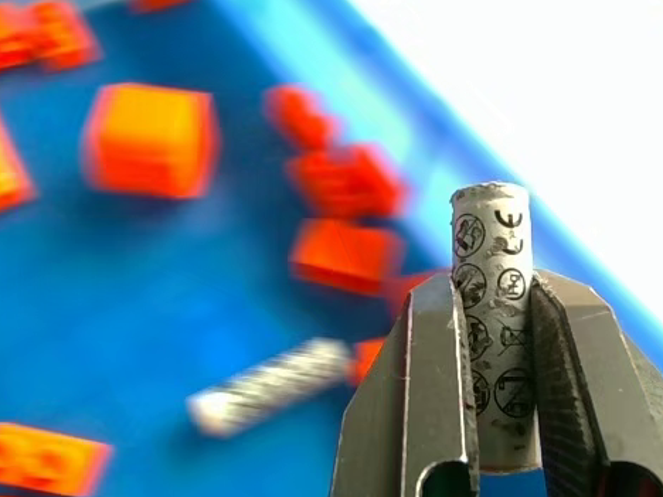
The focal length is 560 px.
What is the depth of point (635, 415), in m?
0.061
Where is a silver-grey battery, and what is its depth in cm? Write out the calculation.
Location: (490, 213)
Edge pixels: (490, 183), (499, 473)
Apparent size = sqrt((499 - 490)^2 + (473 - 183)^2) = 290 px
Physical size: about 4.7 cm
Depth = focal length * physical size / apparent size = 560 * 4.7 / 290 = 9.1 cm
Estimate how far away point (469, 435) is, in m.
0.060
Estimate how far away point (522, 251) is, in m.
0.094
